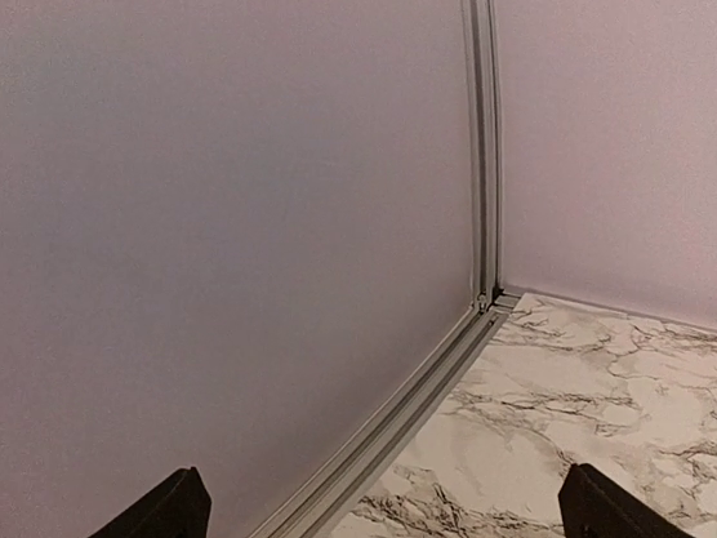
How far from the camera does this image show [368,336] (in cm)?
39.6

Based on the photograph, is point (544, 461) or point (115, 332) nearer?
point (115, 332)

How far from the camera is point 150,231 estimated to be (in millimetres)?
213

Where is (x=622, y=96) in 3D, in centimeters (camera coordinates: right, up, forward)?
(29.3, 19.6, 40.0)

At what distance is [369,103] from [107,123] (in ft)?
0.717

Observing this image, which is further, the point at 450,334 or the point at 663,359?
the point at 450,334

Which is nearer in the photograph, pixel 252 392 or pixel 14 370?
pixel 14 370

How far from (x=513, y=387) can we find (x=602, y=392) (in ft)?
0.286

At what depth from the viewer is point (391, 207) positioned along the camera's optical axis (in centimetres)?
39.5

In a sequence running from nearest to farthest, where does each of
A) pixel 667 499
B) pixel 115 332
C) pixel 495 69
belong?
pixel 115 332, pixel 667 499, pixel 495 69

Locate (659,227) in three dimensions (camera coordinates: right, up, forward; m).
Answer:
(0.354, 0.050, 0.427)

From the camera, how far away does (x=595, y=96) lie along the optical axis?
1.377 feet

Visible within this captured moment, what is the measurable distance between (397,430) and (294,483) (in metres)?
0.102

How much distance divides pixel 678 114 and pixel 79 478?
0.605 metres

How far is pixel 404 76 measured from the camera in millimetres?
376

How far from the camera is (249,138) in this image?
0.838 ft

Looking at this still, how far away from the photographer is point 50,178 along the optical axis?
164 millimetres

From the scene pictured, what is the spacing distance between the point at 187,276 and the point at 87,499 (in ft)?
0.476

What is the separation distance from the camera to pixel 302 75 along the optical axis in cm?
27.8

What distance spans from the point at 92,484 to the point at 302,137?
0.845 feet

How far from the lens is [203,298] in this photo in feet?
0.815

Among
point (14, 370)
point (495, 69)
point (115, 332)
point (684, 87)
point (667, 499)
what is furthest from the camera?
point (495, 69)

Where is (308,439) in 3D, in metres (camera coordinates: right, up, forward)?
(-0.043, -0.143, 0.346)
